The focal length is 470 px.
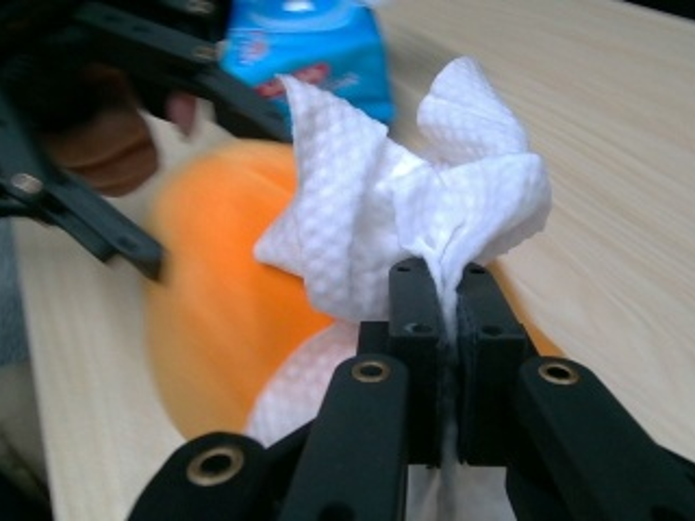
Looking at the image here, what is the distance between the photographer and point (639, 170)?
28.9cm

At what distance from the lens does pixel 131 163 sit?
20.8 centimetres

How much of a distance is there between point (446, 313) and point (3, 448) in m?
0.324

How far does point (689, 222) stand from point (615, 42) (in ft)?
0.822

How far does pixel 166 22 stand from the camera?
0.177 metres

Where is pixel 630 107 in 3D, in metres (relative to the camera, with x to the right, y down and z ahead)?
(0.216, -0.117, 0.341)

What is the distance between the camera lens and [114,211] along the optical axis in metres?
0.142

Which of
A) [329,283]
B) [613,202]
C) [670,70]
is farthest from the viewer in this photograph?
[670,70]

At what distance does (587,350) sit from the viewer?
0.680 feet

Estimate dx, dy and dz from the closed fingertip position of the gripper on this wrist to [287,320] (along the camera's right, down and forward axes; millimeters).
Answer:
(-33, 6, 4)

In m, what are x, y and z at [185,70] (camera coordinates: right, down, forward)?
(-0.056, -0.067, 0.170)

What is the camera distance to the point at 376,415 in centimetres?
6.0

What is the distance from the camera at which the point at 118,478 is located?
7.80 inches

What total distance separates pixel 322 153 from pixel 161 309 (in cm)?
6.6

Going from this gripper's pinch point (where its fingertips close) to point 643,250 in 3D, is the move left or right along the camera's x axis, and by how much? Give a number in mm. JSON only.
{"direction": "right", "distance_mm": 143}

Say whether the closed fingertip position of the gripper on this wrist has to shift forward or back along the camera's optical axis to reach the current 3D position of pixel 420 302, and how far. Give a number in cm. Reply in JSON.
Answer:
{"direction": "back", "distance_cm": 2.7}

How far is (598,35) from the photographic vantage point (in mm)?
430

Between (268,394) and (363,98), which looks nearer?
(268,394)

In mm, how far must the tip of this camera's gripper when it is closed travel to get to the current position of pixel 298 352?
33

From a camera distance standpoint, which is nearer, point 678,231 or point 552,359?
point 552,359

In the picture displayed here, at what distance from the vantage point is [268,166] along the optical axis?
0.132 metres

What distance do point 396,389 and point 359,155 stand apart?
0.059 m

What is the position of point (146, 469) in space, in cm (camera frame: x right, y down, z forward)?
(-8.2, 8.6, 19.9)

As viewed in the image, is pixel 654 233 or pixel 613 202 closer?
pixel 654 233

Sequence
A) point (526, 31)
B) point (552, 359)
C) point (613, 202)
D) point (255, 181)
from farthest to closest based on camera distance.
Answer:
point (526, 31) → point (613, 202) → point (255, 181) → point (552, 359)

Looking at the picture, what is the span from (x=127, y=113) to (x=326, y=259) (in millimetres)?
142

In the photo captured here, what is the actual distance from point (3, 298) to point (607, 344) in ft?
4.697
